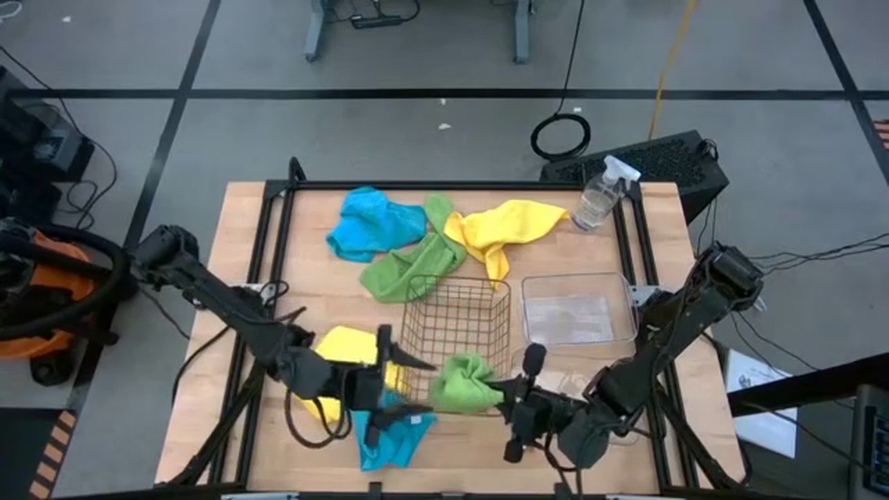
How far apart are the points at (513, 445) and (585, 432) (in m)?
0.144
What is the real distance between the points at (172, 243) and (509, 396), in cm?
57.6
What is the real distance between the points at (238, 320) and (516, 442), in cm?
46.3
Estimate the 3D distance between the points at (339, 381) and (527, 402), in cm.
27.9
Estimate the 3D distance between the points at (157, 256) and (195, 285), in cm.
9.3
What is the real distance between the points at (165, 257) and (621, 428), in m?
0.727
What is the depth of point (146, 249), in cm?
67.2
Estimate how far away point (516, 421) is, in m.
0.643
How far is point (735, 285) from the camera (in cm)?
65.5
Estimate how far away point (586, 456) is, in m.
0.584
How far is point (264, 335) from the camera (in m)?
0.660
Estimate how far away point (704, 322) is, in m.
0.621
